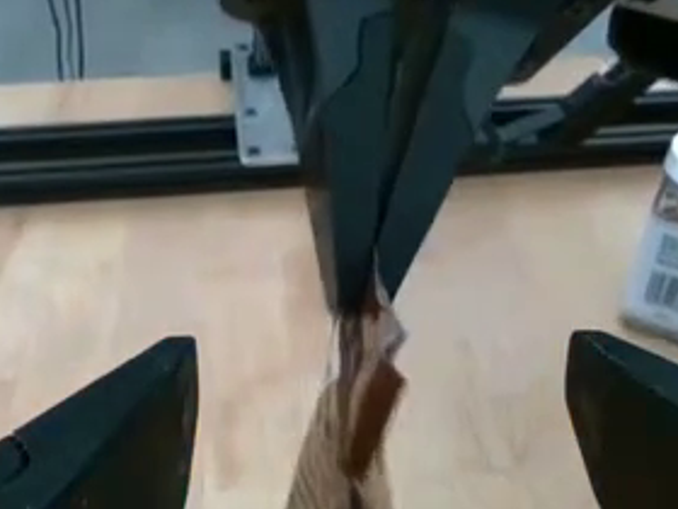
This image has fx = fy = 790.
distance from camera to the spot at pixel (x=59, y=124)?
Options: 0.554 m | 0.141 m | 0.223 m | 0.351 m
0.554 m
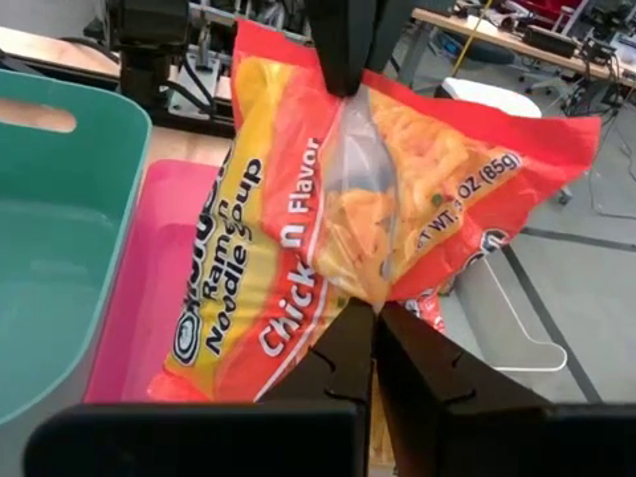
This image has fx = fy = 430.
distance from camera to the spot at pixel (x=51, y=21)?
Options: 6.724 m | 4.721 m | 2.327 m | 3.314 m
2.327 m
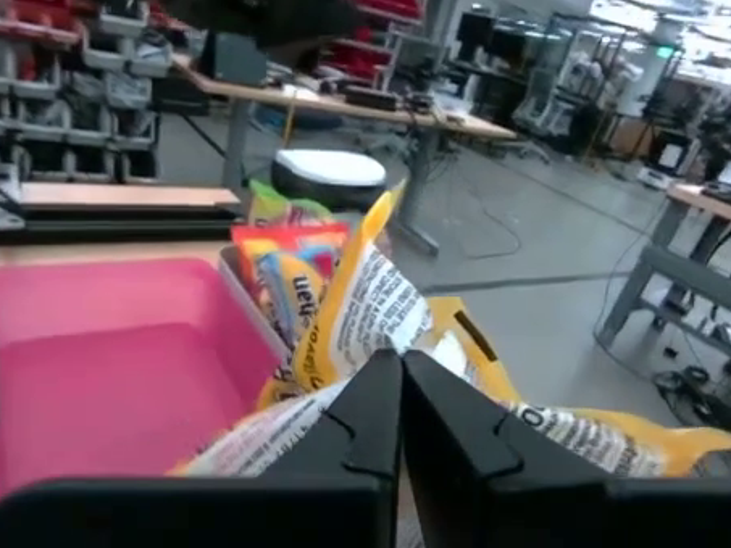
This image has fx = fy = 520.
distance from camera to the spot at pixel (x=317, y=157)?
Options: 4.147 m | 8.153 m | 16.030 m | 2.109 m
2.109 m
